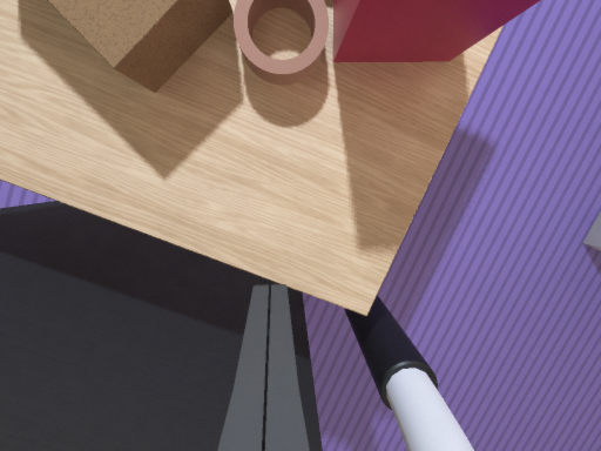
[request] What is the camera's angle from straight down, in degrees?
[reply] 10
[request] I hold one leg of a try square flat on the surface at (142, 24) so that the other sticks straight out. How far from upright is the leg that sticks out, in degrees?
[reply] 0
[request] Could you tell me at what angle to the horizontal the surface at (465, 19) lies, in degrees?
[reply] 90
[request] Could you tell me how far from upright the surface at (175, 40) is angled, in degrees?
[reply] 0
